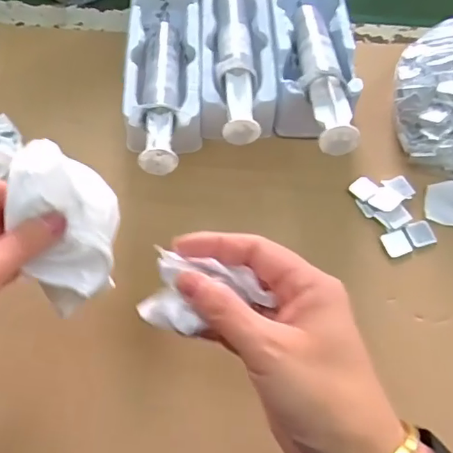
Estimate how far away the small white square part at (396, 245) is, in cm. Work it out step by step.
Opposite edges: (390, 232), (402, 256)
Actual size ≈ 2.2 cm
Size in the image = √((402 − 390)² + (256 − 232)²) = 27 px
Focal length ≈ 530 px
Depth = focal length × actual size / size in the image = 530 × 2.2 / 27 = 43.2 cm
